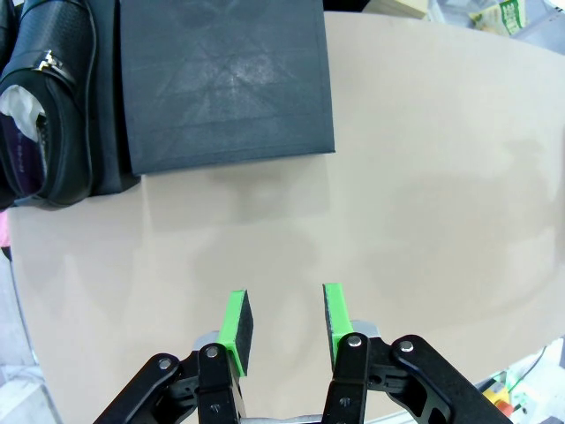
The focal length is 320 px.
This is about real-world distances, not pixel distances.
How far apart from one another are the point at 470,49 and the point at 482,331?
46.0cm

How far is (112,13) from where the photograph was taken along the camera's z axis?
25.0cm

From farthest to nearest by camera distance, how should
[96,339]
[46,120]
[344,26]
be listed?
[344,26]
[96,339]
[46,120]

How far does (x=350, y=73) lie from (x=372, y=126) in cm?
7.8

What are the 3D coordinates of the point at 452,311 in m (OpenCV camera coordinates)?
(0.247, 0.139, 0.415)

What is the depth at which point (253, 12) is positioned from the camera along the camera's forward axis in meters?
0.277

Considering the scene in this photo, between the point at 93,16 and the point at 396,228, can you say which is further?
the point at 396,228

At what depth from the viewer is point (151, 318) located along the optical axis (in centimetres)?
36.9

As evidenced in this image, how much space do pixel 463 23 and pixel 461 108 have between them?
149.1cm

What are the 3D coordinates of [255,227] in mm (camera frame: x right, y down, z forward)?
(-35, 12, 382)

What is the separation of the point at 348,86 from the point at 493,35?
329 mm

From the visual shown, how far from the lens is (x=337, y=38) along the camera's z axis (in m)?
0.388

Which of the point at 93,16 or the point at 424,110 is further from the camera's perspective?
the point at 424,110

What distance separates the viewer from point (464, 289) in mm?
417

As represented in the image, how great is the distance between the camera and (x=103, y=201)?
0.360m

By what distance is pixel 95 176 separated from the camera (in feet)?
0.941

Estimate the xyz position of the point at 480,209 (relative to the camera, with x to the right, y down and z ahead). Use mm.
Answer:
(292, -11, 417)

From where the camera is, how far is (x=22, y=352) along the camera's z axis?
3.739ft

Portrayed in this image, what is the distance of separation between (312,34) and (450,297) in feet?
1.280

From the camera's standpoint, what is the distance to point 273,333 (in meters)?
0.386

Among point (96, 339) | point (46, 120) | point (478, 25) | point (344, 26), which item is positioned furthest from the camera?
point (478, 25)

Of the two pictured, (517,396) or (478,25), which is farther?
(478,25)

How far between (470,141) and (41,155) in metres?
0.535
